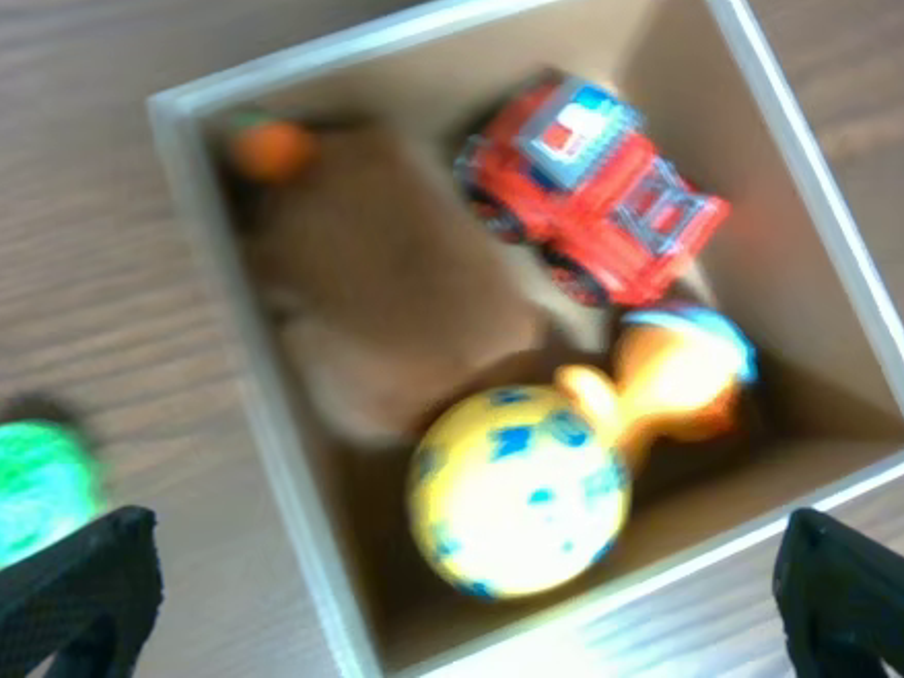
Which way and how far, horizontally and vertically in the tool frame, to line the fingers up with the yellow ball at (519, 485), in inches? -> 0.7 to the right; 2.0 down
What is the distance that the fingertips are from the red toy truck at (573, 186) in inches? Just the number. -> 6.6
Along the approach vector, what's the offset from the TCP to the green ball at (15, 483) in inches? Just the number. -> 4.9
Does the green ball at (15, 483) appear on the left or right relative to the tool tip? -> left
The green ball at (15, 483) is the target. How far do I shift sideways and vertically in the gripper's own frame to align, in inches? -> 6.5 to the left; 3.8 down
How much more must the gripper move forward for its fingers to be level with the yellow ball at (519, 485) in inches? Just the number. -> 2.8
